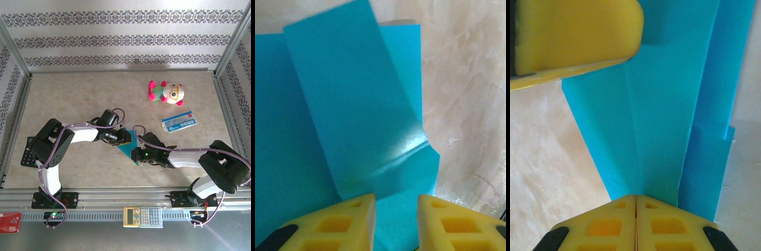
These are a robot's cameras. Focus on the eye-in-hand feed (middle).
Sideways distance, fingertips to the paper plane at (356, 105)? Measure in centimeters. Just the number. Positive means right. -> -1.6
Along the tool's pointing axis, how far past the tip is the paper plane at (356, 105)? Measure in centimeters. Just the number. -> 0.6
